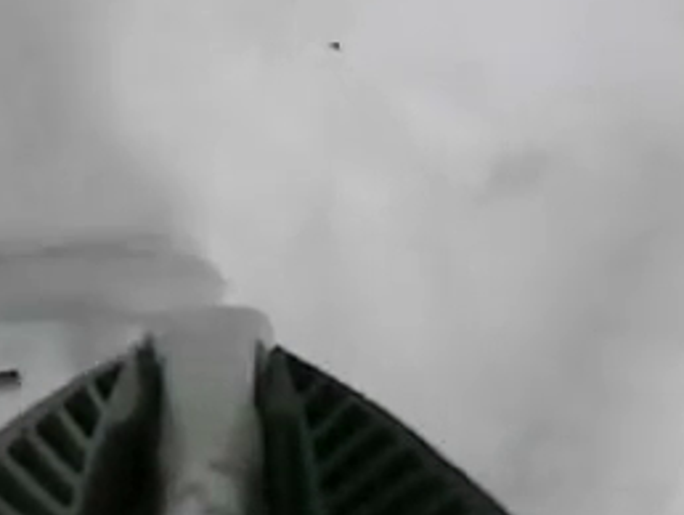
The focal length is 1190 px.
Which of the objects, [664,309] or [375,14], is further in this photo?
[664,309]

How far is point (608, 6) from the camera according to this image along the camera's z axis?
18.7 cm

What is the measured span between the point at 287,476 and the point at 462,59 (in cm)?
8.4

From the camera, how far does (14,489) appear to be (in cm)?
10.5

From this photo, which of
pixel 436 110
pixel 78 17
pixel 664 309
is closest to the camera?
pixel 78 17

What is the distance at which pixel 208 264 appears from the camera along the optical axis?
0.172 metres

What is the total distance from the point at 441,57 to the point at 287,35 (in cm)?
2.5

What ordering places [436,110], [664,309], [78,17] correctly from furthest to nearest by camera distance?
1. [664,309]
2. [436,110]
3. [78,17]

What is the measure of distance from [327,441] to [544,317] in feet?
0.297

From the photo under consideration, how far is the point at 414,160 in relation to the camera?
7.15 inches

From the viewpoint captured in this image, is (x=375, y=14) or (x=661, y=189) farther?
(x=661, y=189)

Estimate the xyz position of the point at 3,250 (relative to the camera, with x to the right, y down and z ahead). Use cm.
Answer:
(-4.6, -0.1, 16.0)

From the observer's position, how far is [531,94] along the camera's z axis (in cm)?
18.6

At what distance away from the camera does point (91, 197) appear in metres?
0.162

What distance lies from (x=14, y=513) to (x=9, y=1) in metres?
0.074

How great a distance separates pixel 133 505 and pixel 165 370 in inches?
0.66

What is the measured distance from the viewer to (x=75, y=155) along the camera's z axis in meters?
0.159

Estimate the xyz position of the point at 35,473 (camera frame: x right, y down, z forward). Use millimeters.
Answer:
(-28, 20, 109)

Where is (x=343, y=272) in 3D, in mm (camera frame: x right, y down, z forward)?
(0, 2, 183)

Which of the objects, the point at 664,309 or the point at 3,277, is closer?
the point at 3,277

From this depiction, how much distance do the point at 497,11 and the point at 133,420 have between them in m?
0.092

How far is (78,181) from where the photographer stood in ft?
0.528

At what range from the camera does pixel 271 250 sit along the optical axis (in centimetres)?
17.6
